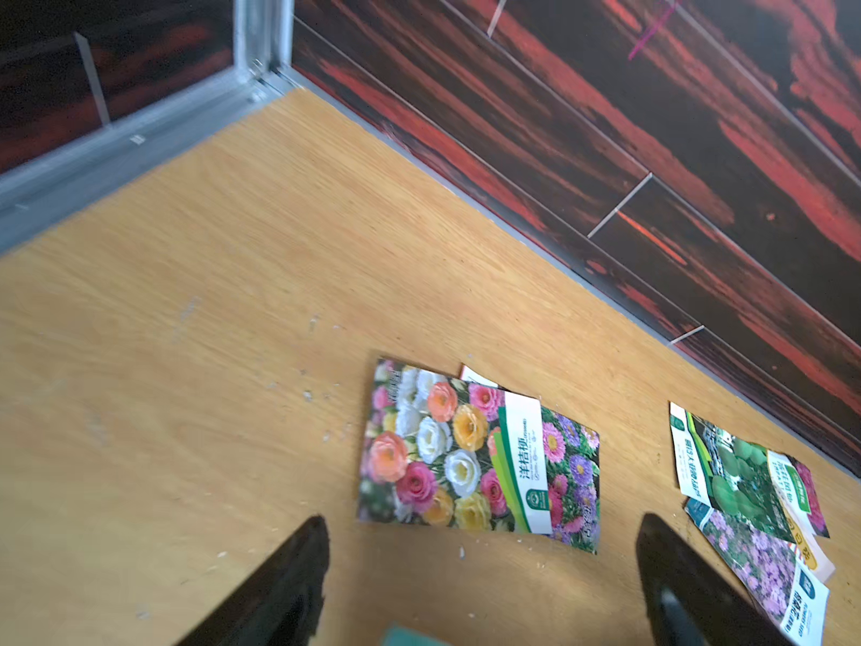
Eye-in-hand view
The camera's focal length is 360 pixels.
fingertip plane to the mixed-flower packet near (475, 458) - 18 centimeters.
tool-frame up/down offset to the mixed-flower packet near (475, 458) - 16 centimeters down.
